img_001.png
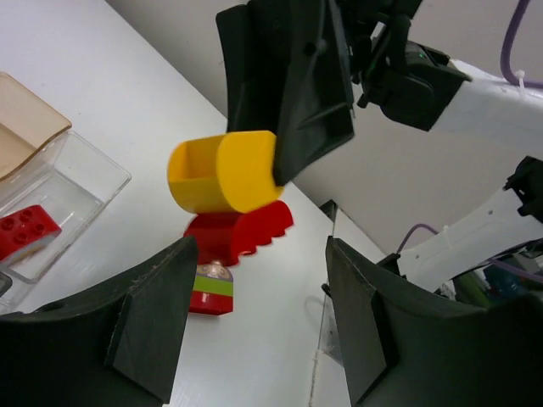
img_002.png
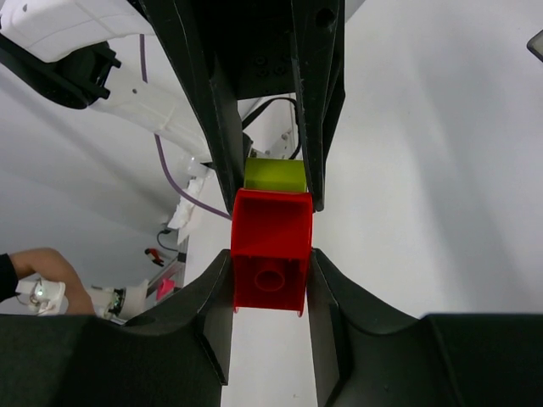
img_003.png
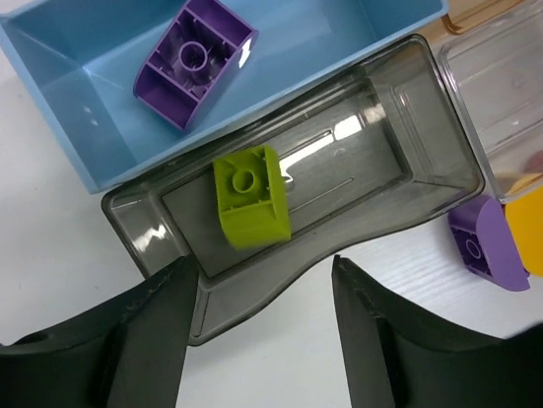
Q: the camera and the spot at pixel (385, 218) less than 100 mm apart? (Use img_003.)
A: nope
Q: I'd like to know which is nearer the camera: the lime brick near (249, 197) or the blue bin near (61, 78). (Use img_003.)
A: blue bin
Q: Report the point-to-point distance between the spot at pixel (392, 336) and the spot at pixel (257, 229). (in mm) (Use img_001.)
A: 113
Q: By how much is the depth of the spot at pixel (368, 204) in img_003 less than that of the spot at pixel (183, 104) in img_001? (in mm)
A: 399
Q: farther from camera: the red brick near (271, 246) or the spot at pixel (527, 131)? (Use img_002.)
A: spot at pixel (527, 131)
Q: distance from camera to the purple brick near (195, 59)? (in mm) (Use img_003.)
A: 193
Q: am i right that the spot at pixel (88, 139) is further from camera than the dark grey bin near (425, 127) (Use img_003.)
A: nope
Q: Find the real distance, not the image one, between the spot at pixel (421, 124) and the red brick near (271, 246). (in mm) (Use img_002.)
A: 370
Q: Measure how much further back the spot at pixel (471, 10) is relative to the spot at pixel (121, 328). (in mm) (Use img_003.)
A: 152
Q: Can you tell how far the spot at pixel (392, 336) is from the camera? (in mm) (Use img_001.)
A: 69
